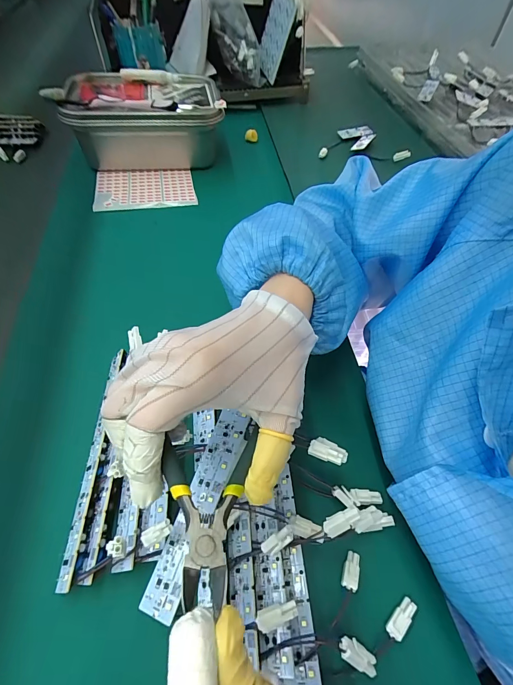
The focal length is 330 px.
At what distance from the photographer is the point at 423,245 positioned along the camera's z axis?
264 millimetres

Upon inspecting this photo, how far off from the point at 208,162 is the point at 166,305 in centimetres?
26.0

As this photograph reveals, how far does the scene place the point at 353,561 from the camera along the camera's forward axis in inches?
9.43

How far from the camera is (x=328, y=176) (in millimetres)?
603

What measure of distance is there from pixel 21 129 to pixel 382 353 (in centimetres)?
74.6

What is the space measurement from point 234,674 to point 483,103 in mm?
862

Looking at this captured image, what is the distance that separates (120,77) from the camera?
530 mm

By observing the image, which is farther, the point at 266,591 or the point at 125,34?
the point at 125,34

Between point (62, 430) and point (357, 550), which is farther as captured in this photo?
point (62, 430)

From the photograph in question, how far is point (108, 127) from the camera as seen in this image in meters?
0.468

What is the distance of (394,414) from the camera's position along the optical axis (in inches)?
10.16

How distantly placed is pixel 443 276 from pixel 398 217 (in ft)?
0.254

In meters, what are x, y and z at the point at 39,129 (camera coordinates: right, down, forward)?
(-0.407, -0.399, 0.610)

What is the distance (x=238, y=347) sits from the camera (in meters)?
0.171

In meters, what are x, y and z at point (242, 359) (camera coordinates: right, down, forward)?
(-0.008, 0.009, 0.169)

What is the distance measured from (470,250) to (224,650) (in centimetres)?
25.6

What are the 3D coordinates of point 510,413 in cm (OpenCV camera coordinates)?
(15.3, 4.3, 19.6)

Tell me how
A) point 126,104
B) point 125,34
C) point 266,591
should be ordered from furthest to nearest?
point 125,34 > point 126,104 > point 266,591

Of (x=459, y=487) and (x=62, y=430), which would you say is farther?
(x=62, y=430)

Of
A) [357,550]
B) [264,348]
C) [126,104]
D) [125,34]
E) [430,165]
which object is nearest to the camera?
[264,348]

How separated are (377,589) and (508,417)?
153 millimetres

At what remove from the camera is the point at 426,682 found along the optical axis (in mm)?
213

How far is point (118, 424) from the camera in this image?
0.165 m
